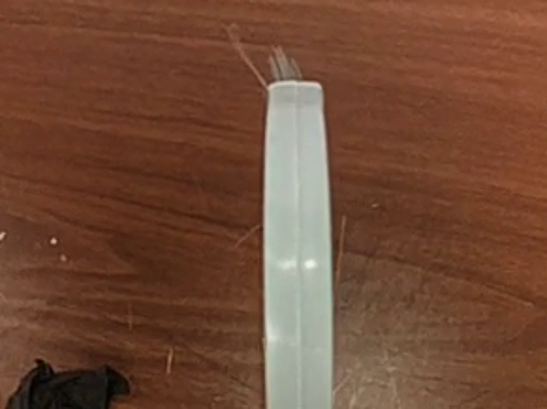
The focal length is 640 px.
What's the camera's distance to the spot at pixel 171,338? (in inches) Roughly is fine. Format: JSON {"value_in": 8}
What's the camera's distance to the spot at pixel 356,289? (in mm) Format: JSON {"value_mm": 210}
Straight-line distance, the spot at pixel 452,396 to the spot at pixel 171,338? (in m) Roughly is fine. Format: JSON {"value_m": 0.09}
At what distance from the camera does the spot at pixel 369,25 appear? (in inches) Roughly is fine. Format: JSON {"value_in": 10}
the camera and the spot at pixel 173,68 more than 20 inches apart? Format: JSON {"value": false}
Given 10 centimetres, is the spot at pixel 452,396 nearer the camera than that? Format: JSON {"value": false}
